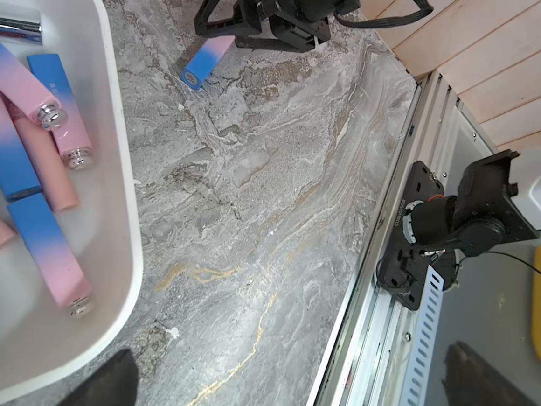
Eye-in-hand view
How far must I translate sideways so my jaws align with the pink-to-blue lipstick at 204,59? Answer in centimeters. Something like 8.5cm left.
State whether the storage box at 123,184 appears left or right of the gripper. Looks like left.
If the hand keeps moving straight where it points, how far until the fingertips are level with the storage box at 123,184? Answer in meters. About 0.108m, forward only.
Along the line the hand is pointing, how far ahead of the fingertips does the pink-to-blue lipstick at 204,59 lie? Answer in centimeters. 25.9cm from the fingertips.
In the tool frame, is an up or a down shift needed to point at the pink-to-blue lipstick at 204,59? Move up.
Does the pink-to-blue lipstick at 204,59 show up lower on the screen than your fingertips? No.
